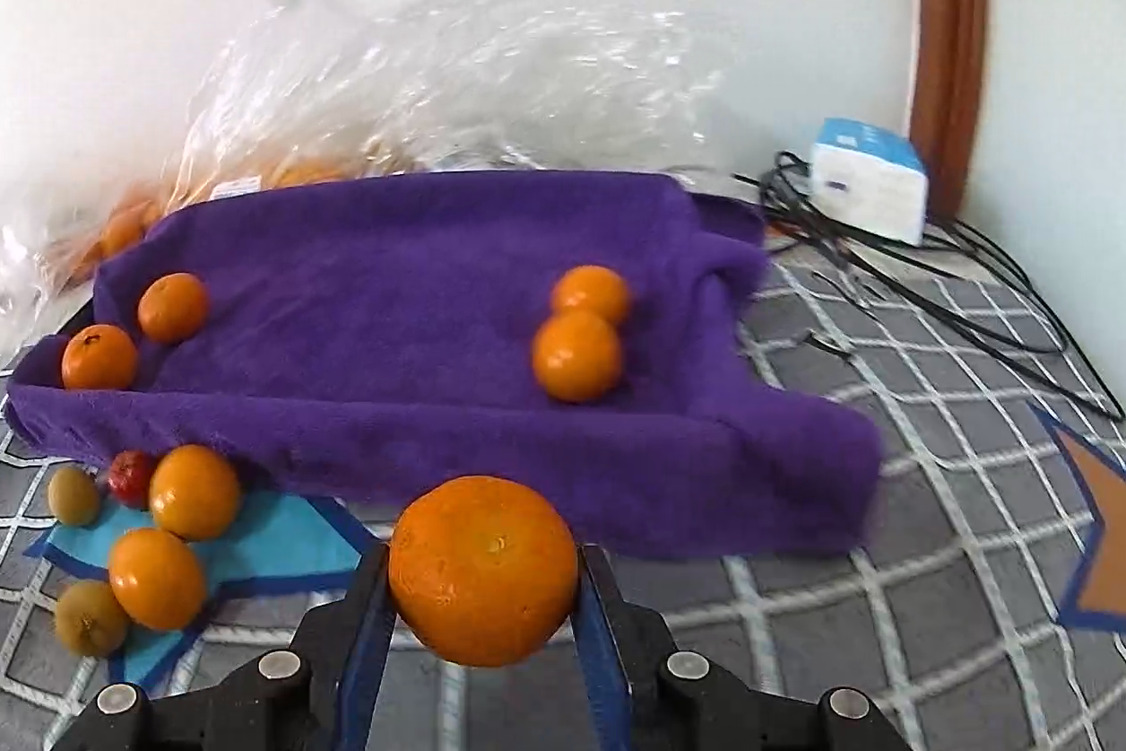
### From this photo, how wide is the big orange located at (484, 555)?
I'd estimate 3.6 centimeters.

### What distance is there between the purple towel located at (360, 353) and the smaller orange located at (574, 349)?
9.8 centimeters or so.

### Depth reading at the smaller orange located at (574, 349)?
Estimated at 19.0 centimeters.

